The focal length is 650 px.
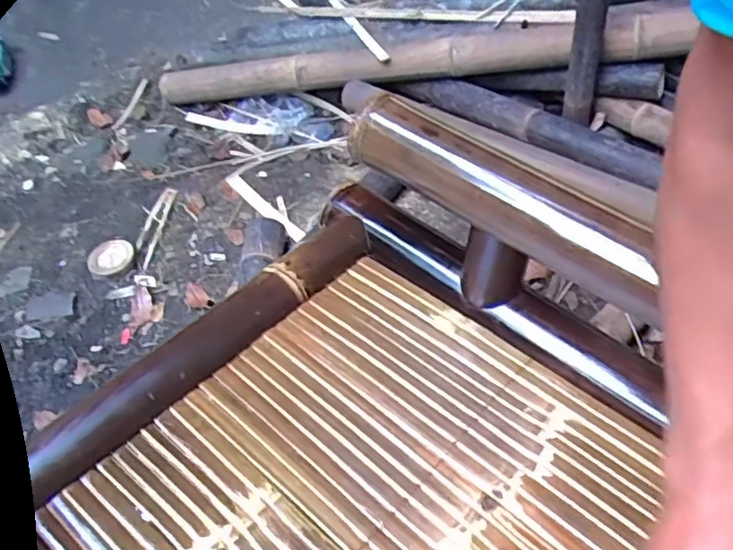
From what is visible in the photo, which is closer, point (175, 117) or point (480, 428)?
point (480, 428)

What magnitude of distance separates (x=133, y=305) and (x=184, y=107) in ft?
2.035

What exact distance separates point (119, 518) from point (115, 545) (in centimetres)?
2.4

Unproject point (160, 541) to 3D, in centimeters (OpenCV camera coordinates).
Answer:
(-17.5, 22.7, 55.5)

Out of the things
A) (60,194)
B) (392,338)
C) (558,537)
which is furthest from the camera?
(60,194)

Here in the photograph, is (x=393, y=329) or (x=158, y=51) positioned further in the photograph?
(x=158, y=51)

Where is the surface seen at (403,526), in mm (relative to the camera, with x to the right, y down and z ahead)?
(32, 219, 568)

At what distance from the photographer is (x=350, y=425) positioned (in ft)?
2.083

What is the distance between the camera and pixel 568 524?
0.570m

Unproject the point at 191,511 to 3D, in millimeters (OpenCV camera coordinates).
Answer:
(-153, 207, 571)

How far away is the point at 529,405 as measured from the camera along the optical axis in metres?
0.648

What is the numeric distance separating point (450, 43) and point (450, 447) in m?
1.002

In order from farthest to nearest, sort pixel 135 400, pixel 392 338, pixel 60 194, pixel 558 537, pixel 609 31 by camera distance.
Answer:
pixel 60 194 > pixel 609 31 > pixel 392 338 > pixel 135 400 > pixel 558 537

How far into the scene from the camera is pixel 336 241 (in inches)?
29.65

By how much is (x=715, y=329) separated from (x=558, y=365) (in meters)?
0.303

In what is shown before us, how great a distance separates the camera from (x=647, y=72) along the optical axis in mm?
1262

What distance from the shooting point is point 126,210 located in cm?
134.4

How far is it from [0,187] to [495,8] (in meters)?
1.138

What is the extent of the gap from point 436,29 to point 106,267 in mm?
865

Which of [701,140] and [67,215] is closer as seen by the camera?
[701,140]

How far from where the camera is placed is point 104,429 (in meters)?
0.600

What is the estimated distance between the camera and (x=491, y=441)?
2.063 feet

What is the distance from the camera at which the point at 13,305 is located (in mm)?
1215
